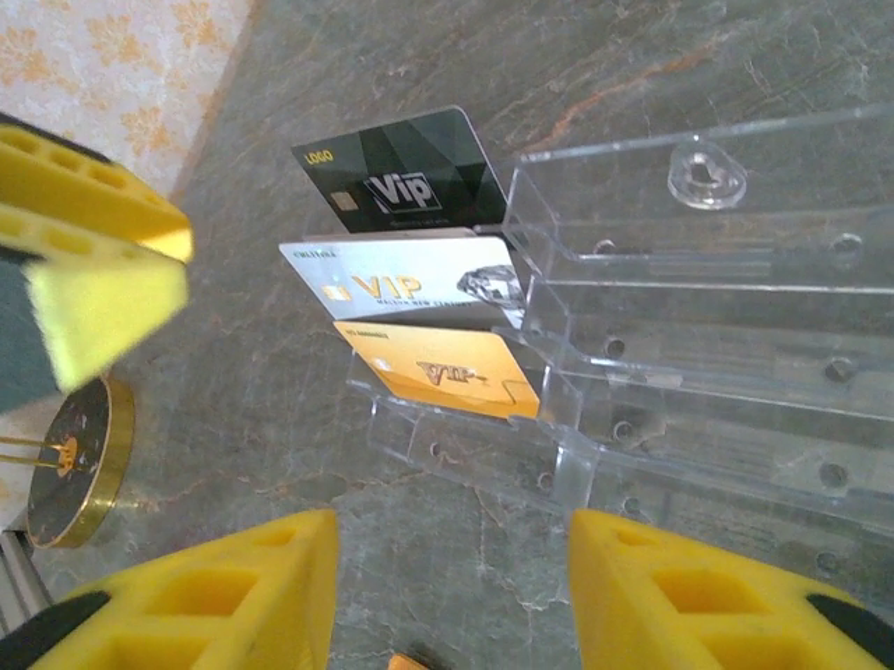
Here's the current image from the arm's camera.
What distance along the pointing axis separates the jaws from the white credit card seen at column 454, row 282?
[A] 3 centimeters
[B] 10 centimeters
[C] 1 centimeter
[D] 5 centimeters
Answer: [B]
